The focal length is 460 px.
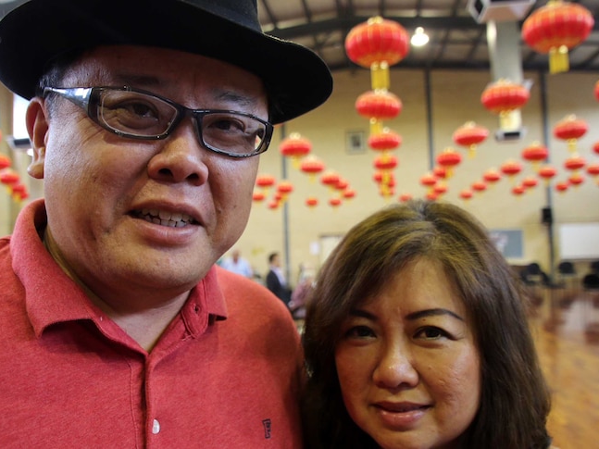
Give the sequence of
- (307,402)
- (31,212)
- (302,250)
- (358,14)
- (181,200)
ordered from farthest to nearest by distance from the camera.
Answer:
(302,250) → (358,14) → (307,402) → (31,212) → (181,200)

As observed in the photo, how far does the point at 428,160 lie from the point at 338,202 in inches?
136

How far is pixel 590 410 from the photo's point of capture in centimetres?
374

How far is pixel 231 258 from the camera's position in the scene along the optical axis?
32.1ft

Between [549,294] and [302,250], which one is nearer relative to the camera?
[549,294]

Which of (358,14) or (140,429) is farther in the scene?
(358,14)

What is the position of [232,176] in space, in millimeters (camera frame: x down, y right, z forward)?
(-87, -121, 825)

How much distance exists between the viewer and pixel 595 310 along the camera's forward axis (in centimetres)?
880

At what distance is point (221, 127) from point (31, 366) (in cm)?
50

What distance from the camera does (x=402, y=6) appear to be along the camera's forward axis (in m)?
11.2

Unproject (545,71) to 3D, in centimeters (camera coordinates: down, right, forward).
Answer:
(-456, 732, 1442)

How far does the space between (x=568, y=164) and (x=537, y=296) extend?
3145mm

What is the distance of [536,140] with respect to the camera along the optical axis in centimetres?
1436

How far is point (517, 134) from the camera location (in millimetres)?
9450

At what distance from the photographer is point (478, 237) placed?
1.13m

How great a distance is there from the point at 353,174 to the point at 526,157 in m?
5.50

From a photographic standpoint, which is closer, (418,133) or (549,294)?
(549,294)

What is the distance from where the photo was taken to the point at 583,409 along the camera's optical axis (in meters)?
3.76

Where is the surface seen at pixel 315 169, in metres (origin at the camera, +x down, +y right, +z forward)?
(-1.09, 0.30, 9.30)

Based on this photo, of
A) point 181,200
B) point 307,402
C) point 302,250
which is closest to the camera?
point 181,200

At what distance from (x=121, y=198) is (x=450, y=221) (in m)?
0.77

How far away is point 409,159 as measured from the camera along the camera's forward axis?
1445 centimetres

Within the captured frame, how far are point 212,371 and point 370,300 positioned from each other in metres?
0.37
